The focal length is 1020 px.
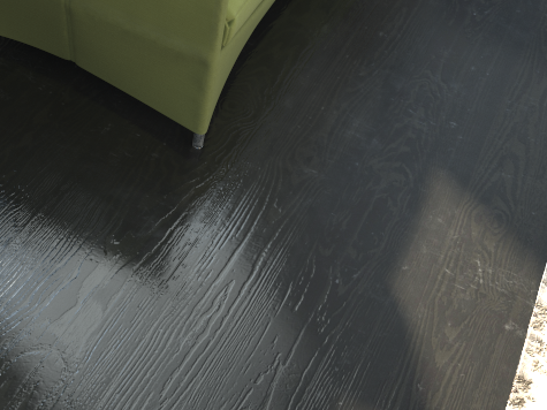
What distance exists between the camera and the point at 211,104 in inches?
107

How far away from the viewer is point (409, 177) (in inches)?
114

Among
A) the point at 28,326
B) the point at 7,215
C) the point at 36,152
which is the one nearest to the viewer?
the point at 28,326

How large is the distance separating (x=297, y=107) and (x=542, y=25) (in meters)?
1.19

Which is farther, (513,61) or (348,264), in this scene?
(513,61)

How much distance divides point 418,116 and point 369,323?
0.87m

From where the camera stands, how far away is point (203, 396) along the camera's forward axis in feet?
7.34

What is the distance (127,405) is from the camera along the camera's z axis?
2.18 metres

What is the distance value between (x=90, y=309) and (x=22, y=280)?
0.17 metres

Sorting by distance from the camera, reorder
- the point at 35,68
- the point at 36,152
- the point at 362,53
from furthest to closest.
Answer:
1. the point at 362,53
2. the point at 35,68
3. the point at 36,152

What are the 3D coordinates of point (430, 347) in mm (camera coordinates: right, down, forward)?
(378, 342, 2471)

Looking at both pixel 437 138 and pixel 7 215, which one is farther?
pixel 437 138

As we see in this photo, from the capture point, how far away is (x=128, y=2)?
2.60m

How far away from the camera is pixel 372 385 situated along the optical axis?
7.72 ft

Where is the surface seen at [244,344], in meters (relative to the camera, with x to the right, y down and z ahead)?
(-0.06, 0.32, 2.36)

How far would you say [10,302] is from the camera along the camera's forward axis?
90.7 inches

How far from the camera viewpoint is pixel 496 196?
2930mm

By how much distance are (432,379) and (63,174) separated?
3.44ft

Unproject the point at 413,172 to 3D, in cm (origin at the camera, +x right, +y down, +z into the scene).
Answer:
(40, -9, 293)

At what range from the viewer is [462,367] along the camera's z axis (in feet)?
8.03

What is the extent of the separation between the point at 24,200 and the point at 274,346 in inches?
28.0

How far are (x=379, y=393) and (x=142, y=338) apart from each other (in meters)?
0.55

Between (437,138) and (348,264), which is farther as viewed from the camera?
(437,138)
